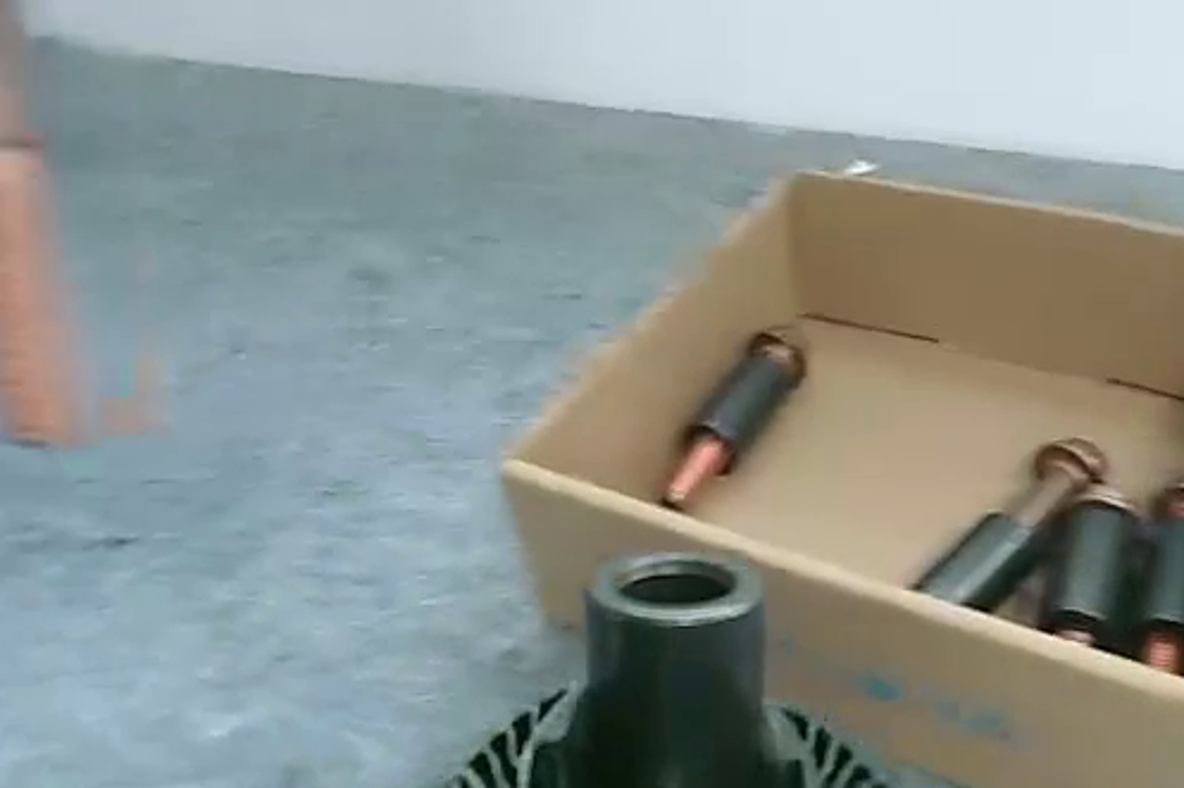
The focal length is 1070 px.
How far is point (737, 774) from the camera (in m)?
0.110
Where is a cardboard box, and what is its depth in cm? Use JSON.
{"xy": [982, 332], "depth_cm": 32.7}
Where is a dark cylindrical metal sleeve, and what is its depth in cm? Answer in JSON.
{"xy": [670, 708], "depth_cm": 10.6}
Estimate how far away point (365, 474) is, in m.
0.316
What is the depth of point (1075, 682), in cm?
18.8
